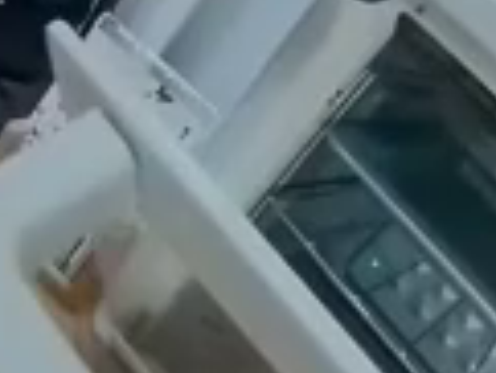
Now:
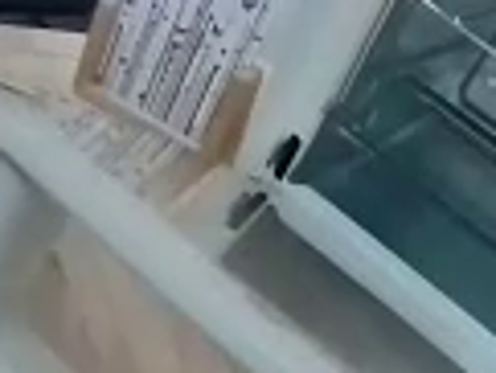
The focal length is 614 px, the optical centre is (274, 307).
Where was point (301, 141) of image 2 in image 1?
[152, 313]
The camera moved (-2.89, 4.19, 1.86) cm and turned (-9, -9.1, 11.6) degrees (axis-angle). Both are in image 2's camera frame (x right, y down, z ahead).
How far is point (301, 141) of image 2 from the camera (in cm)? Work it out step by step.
In image 1: (152, 313)
Lens distortion: small
With the camera's turn undone = (152, 313) rotated by (9, 9.1, -11.6) degrees = (244, 232)
Disparity in y = 232 - 141 = 91 px
Pixels from centre = 232 - 307 = -75 px
Depth = (focal length * move down - pixels from centre * move ahead) / disparity = (614 * 4.19 - (-75) * 1.86) / 91 = (2572.66 - (-139.5)) / 91 = 2712.16 / 91 = 29.8 cm
